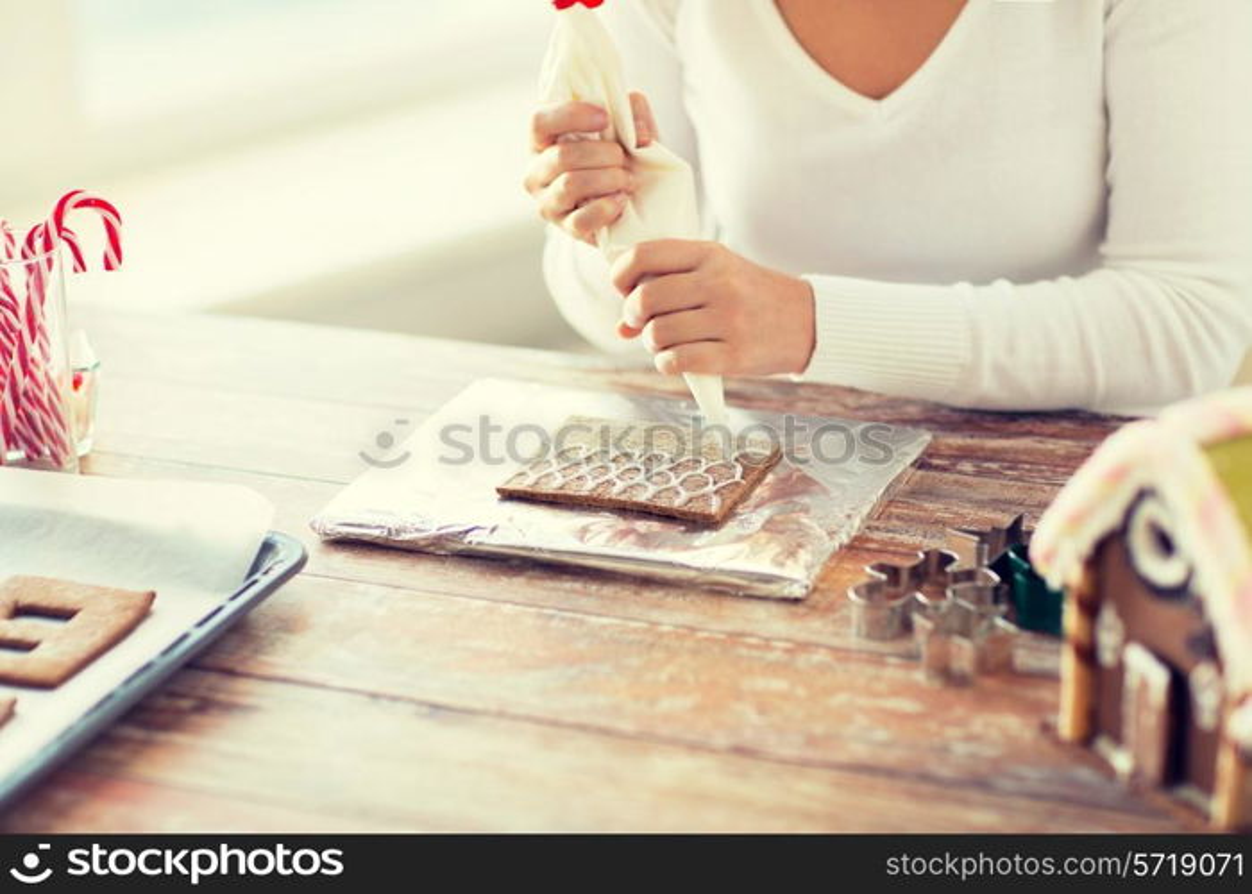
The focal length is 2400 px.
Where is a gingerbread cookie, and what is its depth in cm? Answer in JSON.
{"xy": [646, 469], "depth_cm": 126.9}
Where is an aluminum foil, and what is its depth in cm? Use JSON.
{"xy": [612, 540], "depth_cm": 120.1}
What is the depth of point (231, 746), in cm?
106.6
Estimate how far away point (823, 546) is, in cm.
119.7
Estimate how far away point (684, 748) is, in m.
1.052
